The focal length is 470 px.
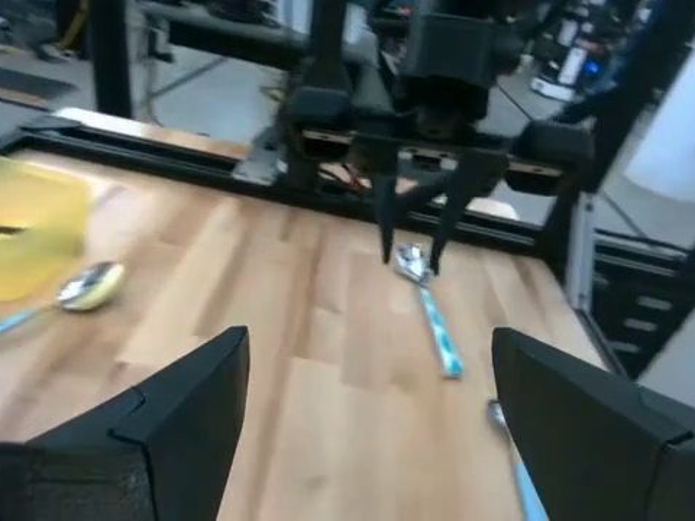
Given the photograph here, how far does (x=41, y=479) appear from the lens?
1.51 inches

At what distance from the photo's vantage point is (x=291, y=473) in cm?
31.0

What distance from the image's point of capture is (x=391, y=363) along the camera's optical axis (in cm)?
42.1

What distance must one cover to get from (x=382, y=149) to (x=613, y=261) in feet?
1.71

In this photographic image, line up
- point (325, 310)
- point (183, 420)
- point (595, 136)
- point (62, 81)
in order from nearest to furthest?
1. point (183, 420)
2. point (325, 310)
3. point (595, 136)
4. point (62, 81)

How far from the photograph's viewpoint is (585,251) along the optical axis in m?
0.60

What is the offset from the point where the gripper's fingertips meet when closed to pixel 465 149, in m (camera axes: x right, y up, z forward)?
(0.068, 0.090, 0.189)

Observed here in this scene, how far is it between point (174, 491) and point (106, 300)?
388 millimetres

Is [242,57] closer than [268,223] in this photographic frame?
No

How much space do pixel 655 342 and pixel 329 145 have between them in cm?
63.3

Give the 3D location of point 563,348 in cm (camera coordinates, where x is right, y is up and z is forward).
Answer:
(22.7, -9.2, 50.0)

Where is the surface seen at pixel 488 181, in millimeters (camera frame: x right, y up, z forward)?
(88, 49, 296)

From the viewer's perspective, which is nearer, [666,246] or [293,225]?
[293,225]

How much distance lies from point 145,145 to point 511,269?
53.2cm

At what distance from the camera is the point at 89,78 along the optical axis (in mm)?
3400

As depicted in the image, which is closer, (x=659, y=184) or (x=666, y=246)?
(x=666, y=246)

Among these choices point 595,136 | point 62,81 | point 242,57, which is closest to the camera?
point 595,136

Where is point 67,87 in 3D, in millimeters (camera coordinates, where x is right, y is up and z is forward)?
(-1950, 1204, 3171)

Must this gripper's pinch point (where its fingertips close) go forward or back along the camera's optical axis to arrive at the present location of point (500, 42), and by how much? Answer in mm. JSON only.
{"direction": "forward", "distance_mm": 136}

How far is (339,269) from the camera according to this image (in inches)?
20.78

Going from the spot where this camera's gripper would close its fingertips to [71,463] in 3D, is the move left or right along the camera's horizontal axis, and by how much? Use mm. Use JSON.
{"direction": "left", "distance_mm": 32}

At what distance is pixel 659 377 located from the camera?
191.6 cm

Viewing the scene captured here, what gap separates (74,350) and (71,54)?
4.28m

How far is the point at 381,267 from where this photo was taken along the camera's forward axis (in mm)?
553

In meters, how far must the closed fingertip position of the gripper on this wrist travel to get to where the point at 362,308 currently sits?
0.37

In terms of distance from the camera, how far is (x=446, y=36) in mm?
246

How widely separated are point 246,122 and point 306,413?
323.2 cm
